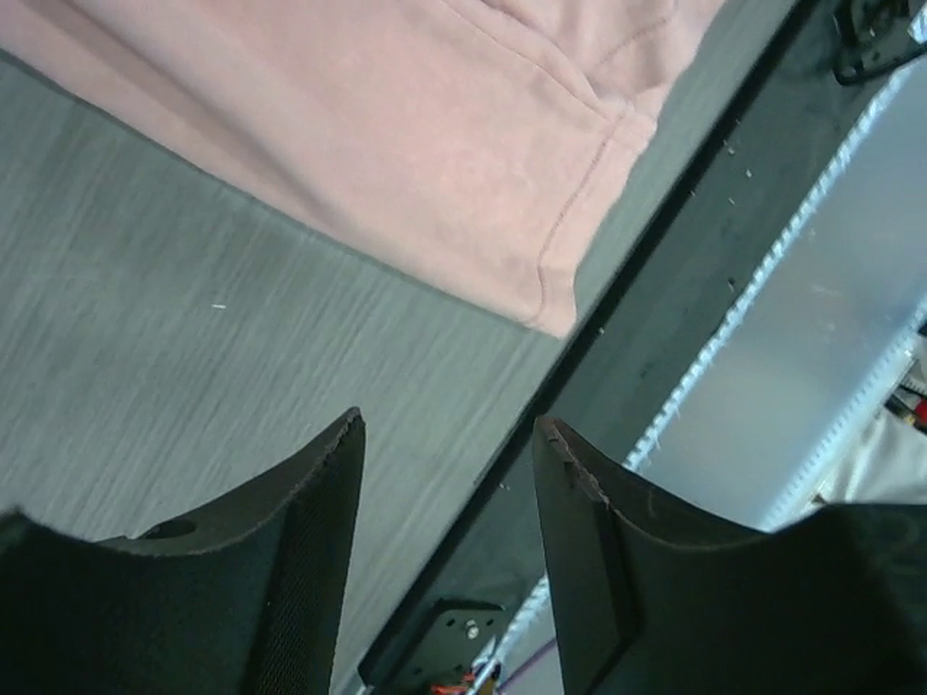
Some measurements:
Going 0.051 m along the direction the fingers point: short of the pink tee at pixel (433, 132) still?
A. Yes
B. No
A
